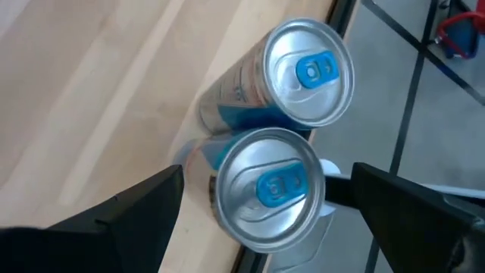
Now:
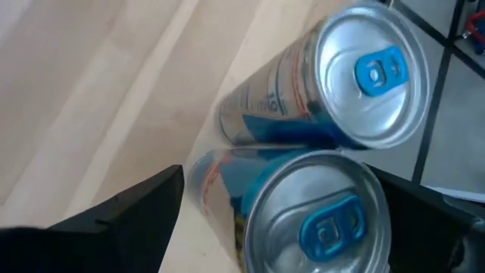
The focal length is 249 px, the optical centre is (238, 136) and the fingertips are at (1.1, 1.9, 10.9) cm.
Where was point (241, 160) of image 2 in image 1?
[214, 140]
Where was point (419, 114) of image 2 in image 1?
[349, 103]
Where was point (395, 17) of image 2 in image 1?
[328, 29]
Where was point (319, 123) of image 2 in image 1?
[269, 108]
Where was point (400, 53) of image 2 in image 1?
[333, 56]
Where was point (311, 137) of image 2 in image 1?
[267, 121]
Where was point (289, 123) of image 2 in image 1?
[250, 111]
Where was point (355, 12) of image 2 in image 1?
[296, 24]
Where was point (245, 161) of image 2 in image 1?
[217, 140]
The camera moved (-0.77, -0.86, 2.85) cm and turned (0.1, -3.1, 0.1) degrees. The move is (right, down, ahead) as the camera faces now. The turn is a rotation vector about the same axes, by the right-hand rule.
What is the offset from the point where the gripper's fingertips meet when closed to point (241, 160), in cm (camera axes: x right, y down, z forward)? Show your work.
Same point in image 1: (214, 140)
Lens distortion: small
With the camera's turn undone = (214, 140) rotated by (-0.1, 3.1, -0.1) degrees = (228, 140)
Parallax in y = 140 - 160 = -20 px
Pixels from centre = 140 - 136 = 4 px
Depth = (focal length * move down - pixels from centre * move ahead) / parallax = (249 * (-0.86) - 4 * 2.85) / (-20) = (-214.14 - 11.4) / (-20) = -225.54 / (-20) = 11.3 cm
Right of the camera = (x - centre x) * depth / focal length = (241 - 238) * 11.3 / 249 = 0.1 cm
Down from the camera = (y - centre y) * depth / focal length = (160 - 136) * 11.3 / 249 = 1.1 cm
Offset = (right, down, depth) - fingertips = (0.1, 1.1, 11.3) - (1.1, 1.9, 10.9) = (-1.0, -0.8, 0.4) cm
Would closing now pinch that exact spot? maybe
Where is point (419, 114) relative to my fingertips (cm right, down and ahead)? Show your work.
Same point in image 1: (349, 103)
Lens distortion: small
With the camera's turn undone = (349, 103) rotated by (-0.1, 3.1, -0.1) degrees = (365, 102)
Parallax in x = 365 - 419 = -54 px
Pixels from centre = 365 - 238 = 127 px
Depth = (focal length * move right - pixels from centre * move ahead) / parallax = (249 * (-0.77) - 127 * 2.85) / (-54) = (-191.73 - 361.95) / (-54) = -553.68 / (-54) = 10.3 cm
Right of the camera = (x - centre x) * depth / focal length = (419 - 238) * 10.3 / 249 = 7.5 cm
Down from the camera = (y - centre y) * depth / focal length = (114 - 136) * 10.3 / 249 = -0.9 cm
Offset = (right, down, depth) - fingertips = (7.5, -0.9, 10.3) - (1.1, 1.9, 10.9) = (6.4, -2.8, -0.6) cm
Would closing now pinch that exact spot? no
